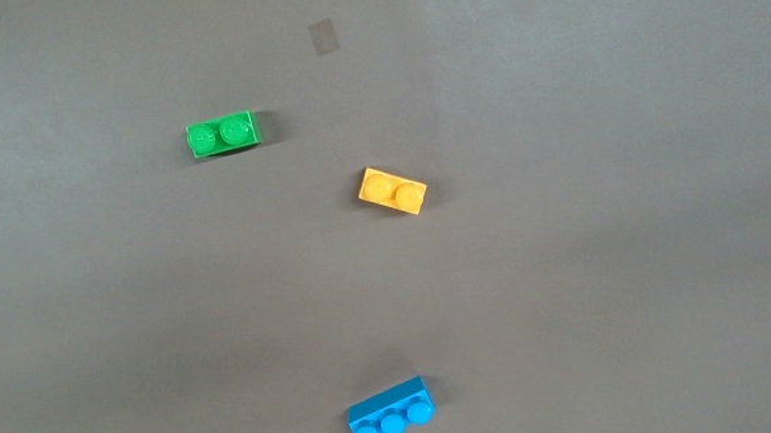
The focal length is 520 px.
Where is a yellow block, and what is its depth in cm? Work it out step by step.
Position in the image: (394, 191)
Edges: (363, 182), (423, 200)
Size in pixels = √((423 − 363)² + (200 − 182)²) = 63 px
Actual size ≈ 6.0 cm
Depth = focal length × actual size ÷ size in pixels = 520 × 6.0 ÷ 63 = 49.5 cm
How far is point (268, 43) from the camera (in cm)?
50.3
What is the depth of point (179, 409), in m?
0.602
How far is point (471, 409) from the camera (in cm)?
61.1
